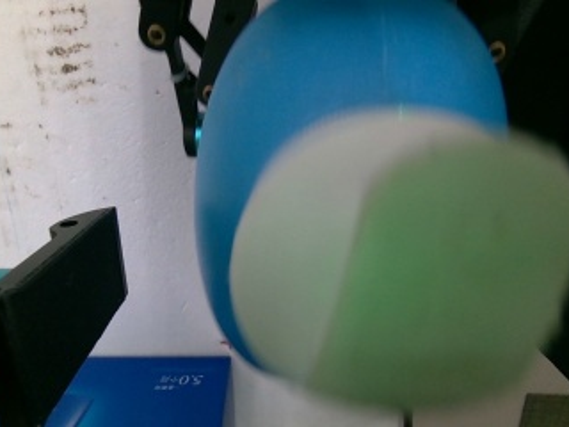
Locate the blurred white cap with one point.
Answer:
[402,267]

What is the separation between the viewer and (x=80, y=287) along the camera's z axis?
0.077 meters

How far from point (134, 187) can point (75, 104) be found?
68 mm

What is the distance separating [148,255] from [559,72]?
0.329 m

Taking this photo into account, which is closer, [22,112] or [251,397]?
[22,112]

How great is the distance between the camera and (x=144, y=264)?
0.947 ft

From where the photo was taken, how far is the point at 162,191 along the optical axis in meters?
0.275

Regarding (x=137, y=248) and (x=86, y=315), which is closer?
(x=86, y=315)

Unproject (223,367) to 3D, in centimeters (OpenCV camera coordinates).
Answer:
(-4.8, 12.0, 30.0)

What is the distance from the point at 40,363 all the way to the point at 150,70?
0.230m

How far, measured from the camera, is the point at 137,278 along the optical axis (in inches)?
11.46

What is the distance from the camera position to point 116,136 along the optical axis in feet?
0.865

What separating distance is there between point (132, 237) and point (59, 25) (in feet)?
0.487

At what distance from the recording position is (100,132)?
10.32 inches

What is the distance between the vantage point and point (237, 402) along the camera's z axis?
325 millimetres

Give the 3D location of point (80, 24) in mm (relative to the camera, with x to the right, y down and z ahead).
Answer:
(-132, -123, 244)

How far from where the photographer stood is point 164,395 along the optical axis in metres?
0.267
